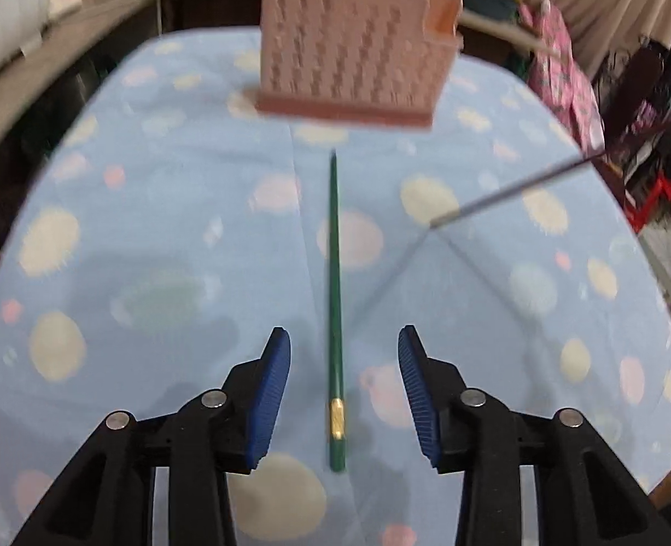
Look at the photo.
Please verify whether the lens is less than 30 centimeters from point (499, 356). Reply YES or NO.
YES
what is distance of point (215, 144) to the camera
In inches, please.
The camera is 10.4 inches from point (215, 144).
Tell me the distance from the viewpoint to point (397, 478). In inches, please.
The depth is 6.2 inches.
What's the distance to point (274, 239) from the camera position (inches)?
Looks like 8.9 inches.
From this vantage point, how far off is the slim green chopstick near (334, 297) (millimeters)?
211 millimeters, roughly.
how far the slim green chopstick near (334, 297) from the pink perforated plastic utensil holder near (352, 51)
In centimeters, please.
approx 20.6 centimeters
